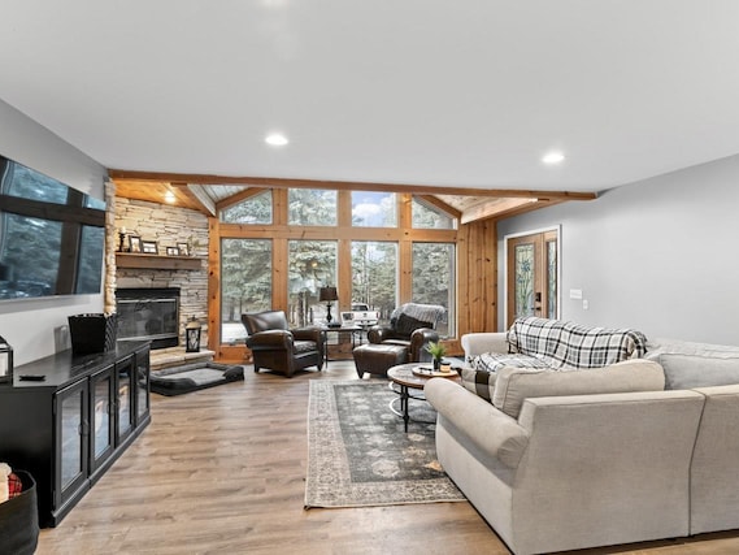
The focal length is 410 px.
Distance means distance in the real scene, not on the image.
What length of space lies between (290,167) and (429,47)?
7.44 ft

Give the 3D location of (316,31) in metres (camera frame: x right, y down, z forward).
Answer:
(-0.24, -1.07, 1.77)

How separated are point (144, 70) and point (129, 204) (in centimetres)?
402

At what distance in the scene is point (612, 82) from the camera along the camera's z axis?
7.56ft

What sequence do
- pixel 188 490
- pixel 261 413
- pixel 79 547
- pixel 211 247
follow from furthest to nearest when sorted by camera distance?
pixel 211 247, pixel 261 413, pixel 188 490, pixel 79 547

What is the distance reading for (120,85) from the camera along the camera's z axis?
7.34ft

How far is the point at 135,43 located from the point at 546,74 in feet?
6.71

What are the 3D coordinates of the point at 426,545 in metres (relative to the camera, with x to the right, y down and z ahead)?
(0.28, 1.34, 2.05)

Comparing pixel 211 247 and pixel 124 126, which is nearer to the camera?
pixel 124 126

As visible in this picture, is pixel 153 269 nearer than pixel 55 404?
No

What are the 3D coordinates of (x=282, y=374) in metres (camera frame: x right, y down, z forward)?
(-1.20, 1.34, 5.55)

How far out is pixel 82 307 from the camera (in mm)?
3447

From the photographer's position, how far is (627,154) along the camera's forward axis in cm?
367

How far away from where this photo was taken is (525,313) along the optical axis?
6.77 meters

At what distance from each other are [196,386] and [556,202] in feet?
17.4

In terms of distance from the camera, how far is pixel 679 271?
4.22 m

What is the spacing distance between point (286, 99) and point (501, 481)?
2.41 meters

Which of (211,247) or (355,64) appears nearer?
(355,64)

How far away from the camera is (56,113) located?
2613mm

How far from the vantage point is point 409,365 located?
4155 mm

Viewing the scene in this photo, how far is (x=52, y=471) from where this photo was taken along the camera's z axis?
2124 millimetres

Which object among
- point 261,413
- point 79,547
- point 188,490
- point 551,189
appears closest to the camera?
point 79,547

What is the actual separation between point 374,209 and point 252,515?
552 centimetres
